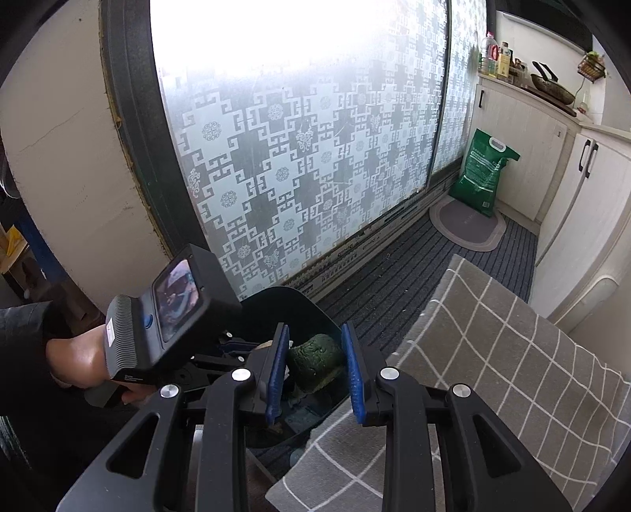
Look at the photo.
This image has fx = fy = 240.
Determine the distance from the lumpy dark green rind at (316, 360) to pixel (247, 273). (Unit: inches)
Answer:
I get 16 in.
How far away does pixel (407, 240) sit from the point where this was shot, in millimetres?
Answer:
Looks like 894 mm.
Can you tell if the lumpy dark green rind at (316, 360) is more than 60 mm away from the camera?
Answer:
Yep
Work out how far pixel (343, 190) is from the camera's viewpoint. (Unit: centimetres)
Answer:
Pixel (343, 190) sits about 56 cm away.
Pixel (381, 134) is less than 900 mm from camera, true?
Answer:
Yep
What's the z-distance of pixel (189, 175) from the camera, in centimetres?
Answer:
Roughly 29 cm.
